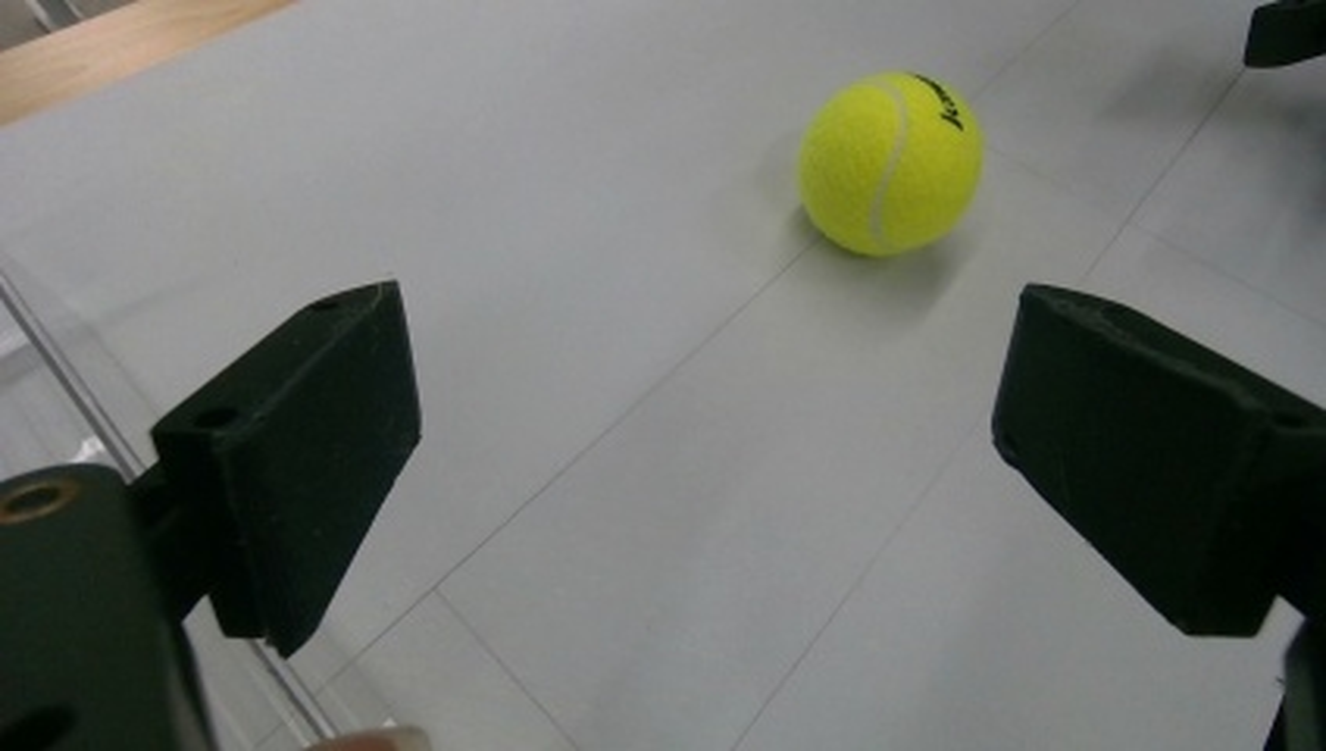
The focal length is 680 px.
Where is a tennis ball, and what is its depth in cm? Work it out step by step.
Pixel: (889, 145)
Edges: (889, 73), (889, 255)
Size in pixels = 255 - 73 = 182 px
True size ≈ 6.3 cm
Distance from the camera = focal length * true size / size in pixels = 680 * 6.3 / 182 = 23.5 cm
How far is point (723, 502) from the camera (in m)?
0.218
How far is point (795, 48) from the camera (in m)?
0.356
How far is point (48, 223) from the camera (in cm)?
26.5
